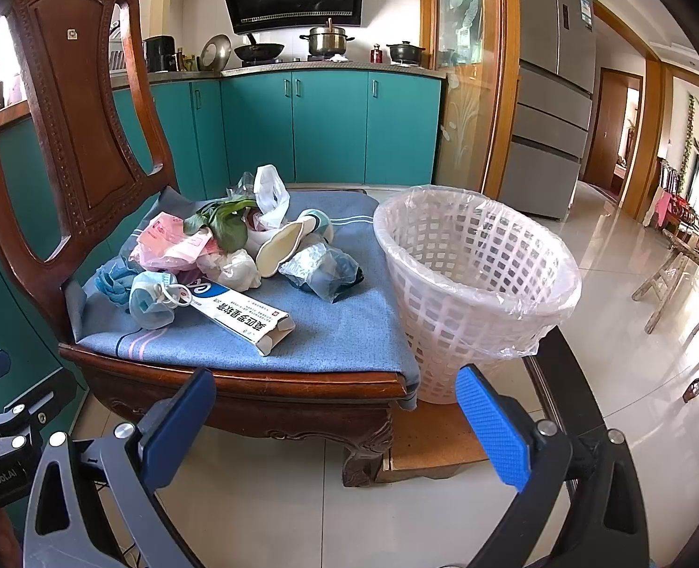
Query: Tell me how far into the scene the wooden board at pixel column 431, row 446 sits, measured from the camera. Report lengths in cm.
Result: Approximately 41.2 cm.
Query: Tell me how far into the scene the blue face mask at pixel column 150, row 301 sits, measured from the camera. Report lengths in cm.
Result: Approximately 22.7 cm.
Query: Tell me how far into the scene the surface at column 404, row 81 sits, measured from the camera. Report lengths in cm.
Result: Approximately 126.5 cm.
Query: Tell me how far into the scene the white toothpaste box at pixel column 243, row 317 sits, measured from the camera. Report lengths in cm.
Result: Approximately 23.0 cm.
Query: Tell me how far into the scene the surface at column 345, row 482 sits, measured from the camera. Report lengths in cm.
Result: Approximately 46.1 cm.
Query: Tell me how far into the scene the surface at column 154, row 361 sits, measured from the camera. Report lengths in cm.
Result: Approximately 21.3 cm.
